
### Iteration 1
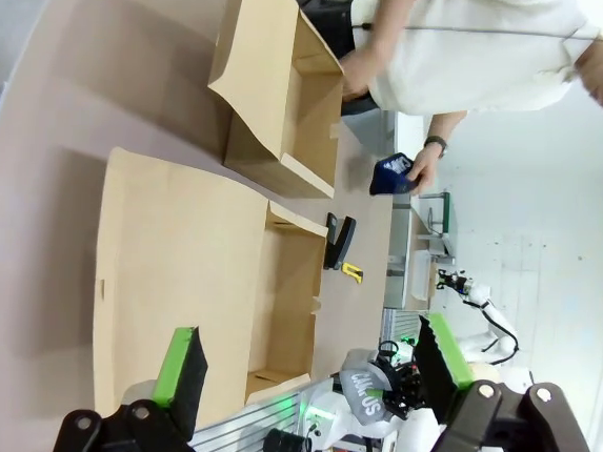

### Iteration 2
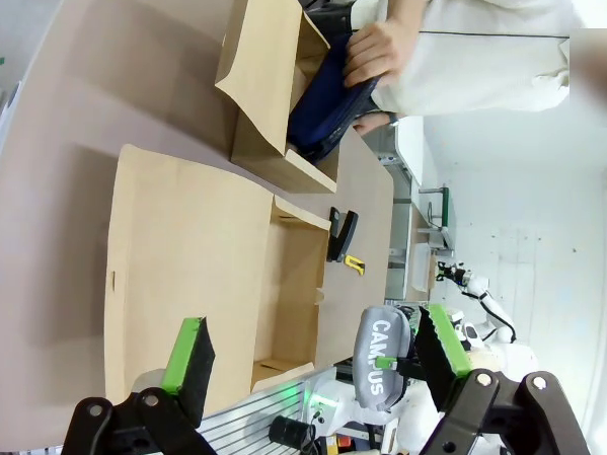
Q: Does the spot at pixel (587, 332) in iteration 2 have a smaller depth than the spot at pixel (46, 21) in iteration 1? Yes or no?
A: No.

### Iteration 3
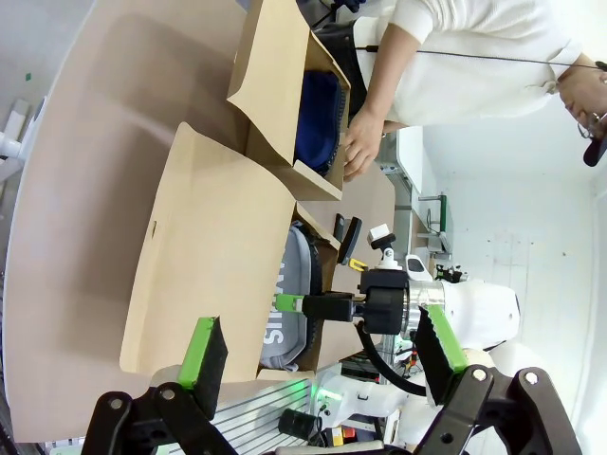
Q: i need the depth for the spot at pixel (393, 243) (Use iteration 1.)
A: 218.8 cm.

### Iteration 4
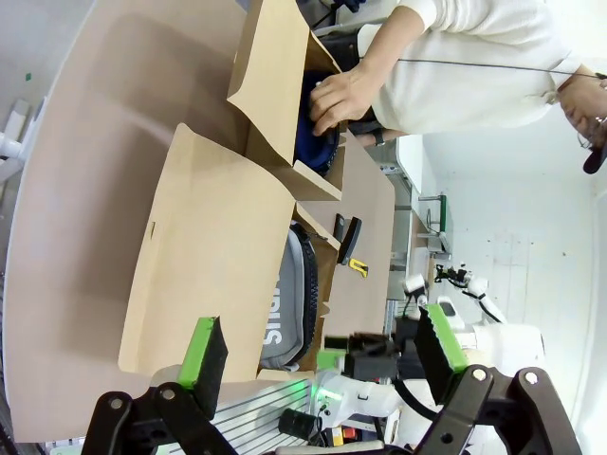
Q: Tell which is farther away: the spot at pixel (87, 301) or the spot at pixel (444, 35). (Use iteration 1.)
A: The spot at pixel (444, 35).

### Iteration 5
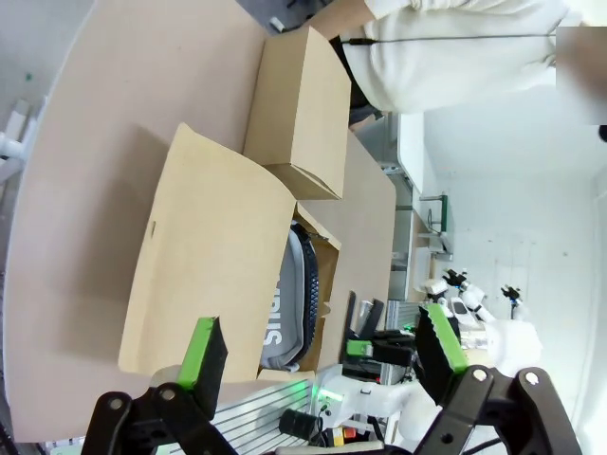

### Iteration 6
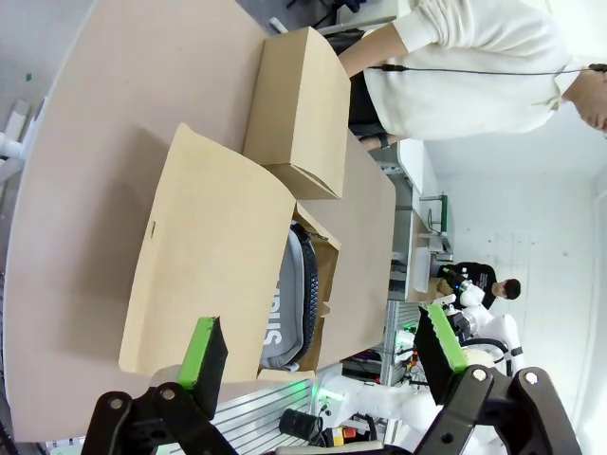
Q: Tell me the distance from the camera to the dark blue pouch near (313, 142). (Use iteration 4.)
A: 58.9 cm.
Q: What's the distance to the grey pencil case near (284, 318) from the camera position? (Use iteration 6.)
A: 48.7 cm.
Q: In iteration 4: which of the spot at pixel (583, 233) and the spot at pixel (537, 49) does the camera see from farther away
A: The spot at pixel (583, 233).
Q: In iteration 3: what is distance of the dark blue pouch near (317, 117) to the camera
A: 59.9 cm.
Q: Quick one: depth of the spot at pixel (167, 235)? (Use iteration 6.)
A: 29.1 cm.
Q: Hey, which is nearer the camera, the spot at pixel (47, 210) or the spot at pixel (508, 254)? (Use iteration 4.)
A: The spot at pixel (47, 210).
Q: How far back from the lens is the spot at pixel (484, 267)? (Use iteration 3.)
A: 315.5 cm.
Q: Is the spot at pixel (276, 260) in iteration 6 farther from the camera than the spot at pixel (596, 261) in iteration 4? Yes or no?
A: No.
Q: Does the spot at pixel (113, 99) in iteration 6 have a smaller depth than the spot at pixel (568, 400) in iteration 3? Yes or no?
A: Yes.
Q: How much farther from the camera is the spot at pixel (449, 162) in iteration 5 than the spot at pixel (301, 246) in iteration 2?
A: 274.2 cm.
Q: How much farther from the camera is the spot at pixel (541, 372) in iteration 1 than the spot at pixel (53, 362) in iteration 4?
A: 244.0 cm.
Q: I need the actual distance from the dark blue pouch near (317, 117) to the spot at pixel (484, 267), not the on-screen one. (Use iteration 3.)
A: 318.2 cm.
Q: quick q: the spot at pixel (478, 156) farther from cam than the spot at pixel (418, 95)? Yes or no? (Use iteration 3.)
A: Yes.
